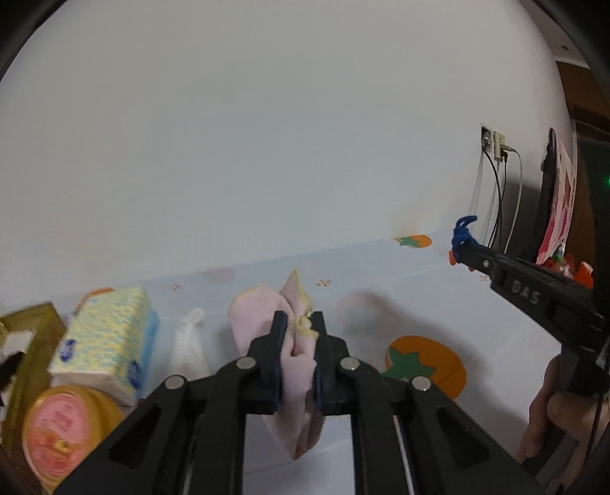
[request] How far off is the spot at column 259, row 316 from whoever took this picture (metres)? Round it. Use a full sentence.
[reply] From where the picture was taken, the spot at column 259, row 316 is about 0.13 m away.
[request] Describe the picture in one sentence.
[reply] A black gripper holds a pale pink cloth over a table with an orange-patterned white covering, with a patterned pack and a round container on the left and a hand holding another black device on the right.
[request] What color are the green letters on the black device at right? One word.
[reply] White
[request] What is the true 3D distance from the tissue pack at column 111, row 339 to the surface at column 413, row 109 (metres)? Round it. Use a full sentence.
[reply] The estimated distance from the surface at column 413, row 109 to the tissue pack at column 111, row 339 is 0.55 m.
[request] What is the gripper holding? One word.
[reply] Cloth
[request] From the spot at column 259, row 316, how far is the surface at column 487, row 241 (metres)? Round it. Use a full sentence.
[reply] The direct distance between the spot at column 259, row 316 and the surface at column 487, row 241 works out to 0.82 m.
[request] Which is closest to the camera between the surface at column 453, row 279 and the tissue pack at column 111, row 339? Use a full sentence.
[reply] Measured from the camera, the closer of the surface at column 453, row 279 and the tissue pack at column 111, row 339 is the tissue pack at column 111, row 339.
